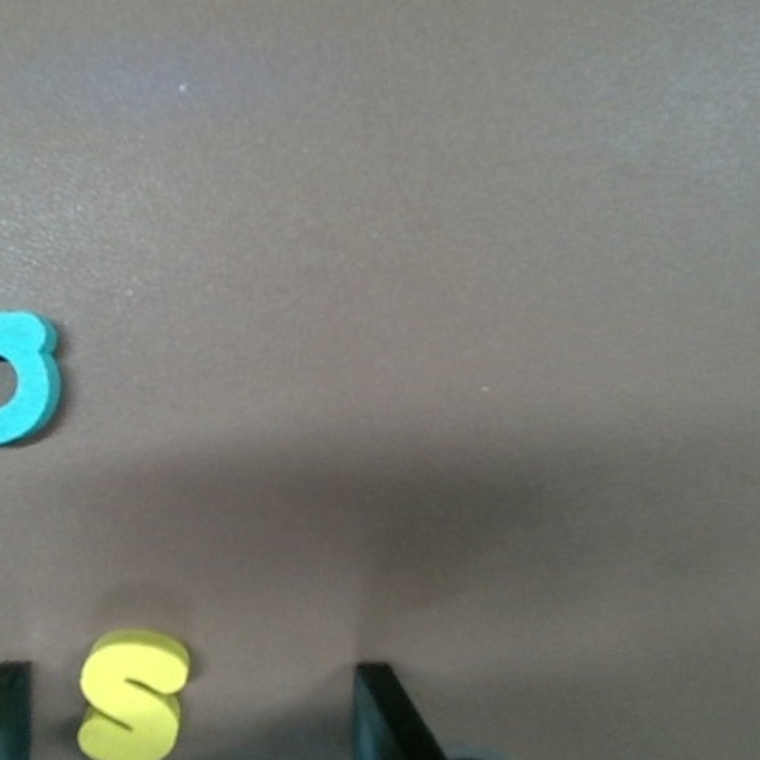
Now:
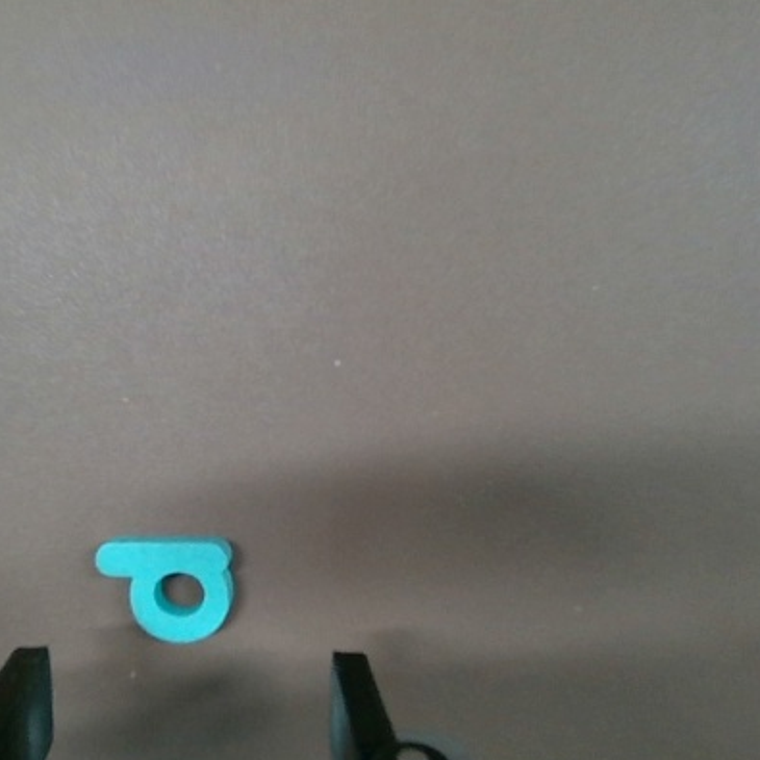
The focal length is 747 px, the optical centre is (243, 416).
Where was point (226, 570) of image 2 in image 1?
[45, 350]
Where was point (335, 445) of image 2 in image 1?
[182, 193]
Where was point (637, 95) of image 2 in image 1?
out of view
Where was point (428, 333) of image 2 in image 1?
[292, 51]
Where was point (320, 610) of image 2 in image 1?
[170, 405]
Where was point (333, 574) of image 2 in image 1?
[185, 358]
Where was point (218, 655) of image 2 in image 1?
[42, 469]
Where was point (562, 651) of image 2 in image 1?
[466, 442]
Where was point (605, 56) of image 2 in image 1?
out of view
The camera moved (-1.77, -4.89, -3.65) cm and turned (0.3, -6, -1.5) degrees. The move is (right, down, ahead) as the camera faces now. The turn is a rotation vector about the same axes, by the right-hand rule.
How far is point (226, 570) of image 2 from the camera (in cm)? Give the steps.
In image 1: (45, 350)
Lens distortion: small
Without the rotation = (45, 350) rotated by (-0.3, 6, 1.5) degrees = (129, 351)
Disparity in y = 351 - 570 = -219 px
Pixels from centre = 351 - 416 = -65 px
Depth = (focal length * move down - pixels from centre * move ahead) / disparity = (747 * (-4.89) - (-65) * (-3.65)) / (-219) = (-3652.83 - 237.25) / (-219) = -3890.08 / (-219) = 17.8 cm
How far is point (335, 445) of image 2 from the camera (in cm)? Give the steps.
In image 1: (182, 193)
Lens distortion: small
Without the rotation = (182, 193) rotated by (-0.3, 6, 1.5) degrees = (266, 197)
Disparity in y = 197 - 445 = -248 px
Pixels from centre = 197 - 416 = -219 px
Depth = (focal length * move down - pixels from centre * move ahead) / disparity = (747 * (-4.89) - (-219) * (-3.65)) / (-248) = (-3652.83 - 799.35) / (-248) = -4452.18 / (-248) = 18.0 cm
